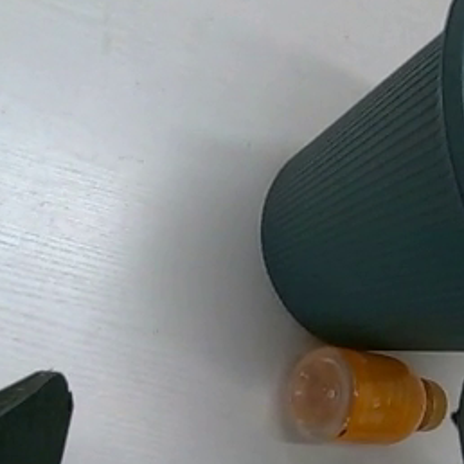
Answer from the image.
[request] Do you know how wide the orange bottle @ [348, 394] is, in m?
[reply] 0.058 meters.
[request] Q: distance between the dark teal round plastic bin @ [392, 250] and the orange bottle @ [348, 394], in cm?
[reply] 11.8 centimeters.
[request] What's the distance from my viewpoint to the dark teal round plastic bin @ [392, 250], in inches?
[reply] 14.3 inches.
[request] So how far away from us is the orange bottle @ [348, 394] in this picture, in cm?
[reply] 44.5 centimeters.
